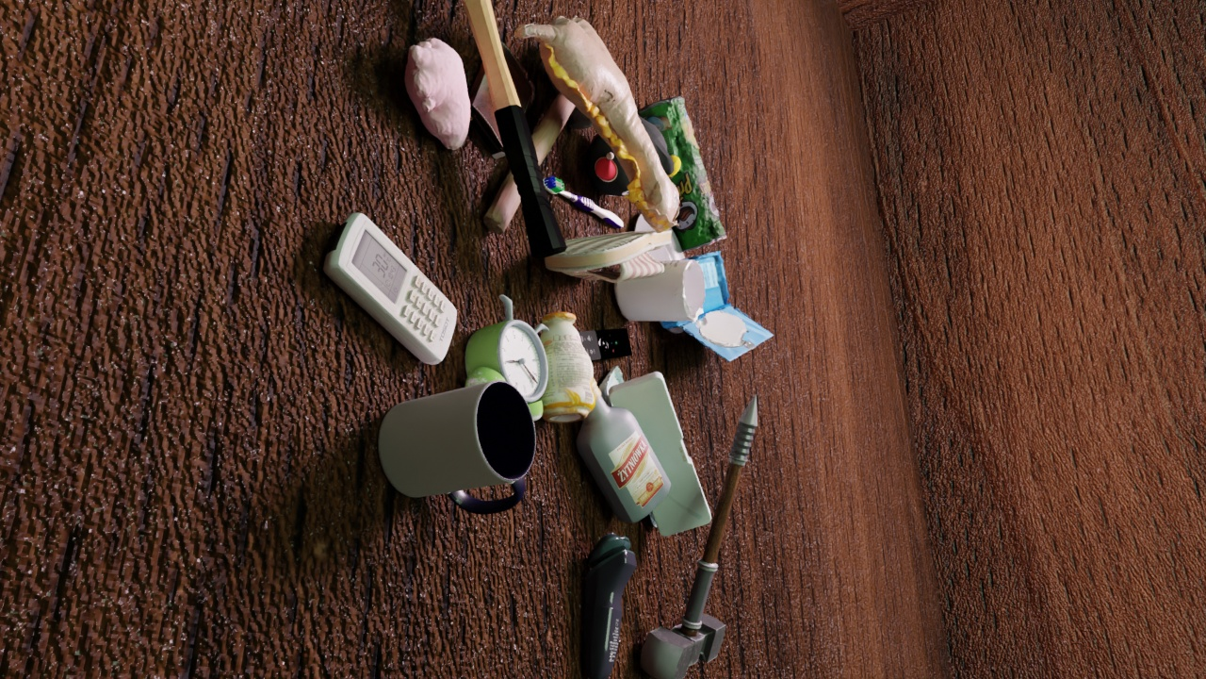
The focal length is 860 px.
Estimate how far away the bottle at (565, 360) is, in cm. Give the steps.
Opposite edges: (565, 311), (569, 423)
Physical size parallel to the image plane ≈ 11.3 cm
Apparent size = sqrt((569 - 565)^2 + (423 - 311)^2) = 112 px
Depth = focal length * physical size / apparent size = 860 * 11.3 / 112 = 86.8 cm
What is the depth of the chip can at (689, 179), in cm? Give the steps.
Opposite edges: (660, 100), (704, 245)
Physical size parallel to the image plane ≈ 22.6 cm
Apparent size = sqrt((704 - 660)^2 + (245 - 100)^2) = 152 px
Depth = focal length * physical size / apparent size = 860 * 22.6 / 152 = 127.9 cm
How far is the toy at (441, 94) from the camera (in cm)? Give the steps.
Opposite edges: (427, 38), (452, 150)
Physical size parallel to the image plane ≈ 10.5 cm
Apparent size = sqrt((452 - 427)^2 + (150 - 38)^2) = 115 px
Depth = focal length * physical size / apparent size = 860 * 10.5 / 115 = 78.5 cm
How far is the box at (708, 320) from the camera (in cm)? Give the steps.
Opposite edges: (670, 262), (728, 361)
Physical size parallel to the image plane ≈ 14.3 cm
Apparent size = sqrt((728 - 670)^2 + (361 - 262)^2) = 115 px
Depth = focal length * physical size / apparent size = 860 * 14.3 / 115 = 106.9 cm
